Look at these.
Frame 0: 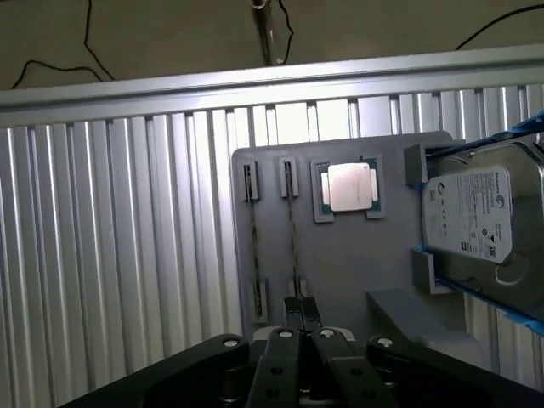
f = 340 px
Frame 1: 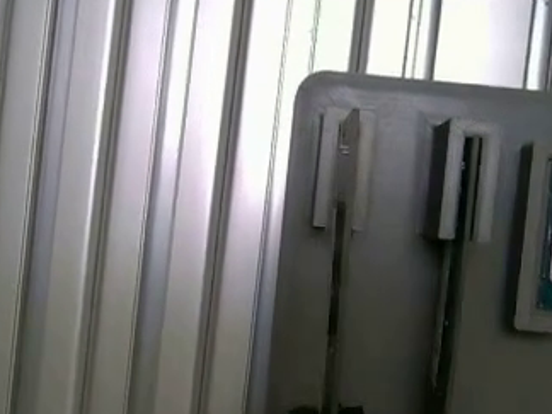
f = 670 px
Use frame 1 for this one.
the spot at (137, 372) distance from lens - 0.22m
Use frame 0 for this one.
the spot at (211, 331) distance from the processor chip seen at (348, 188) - 0.19m
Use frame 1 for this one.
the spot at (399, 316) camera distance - 0.21m
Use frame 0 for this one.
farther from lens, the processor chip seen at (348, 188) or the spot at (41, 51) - the spot at (41, 51)
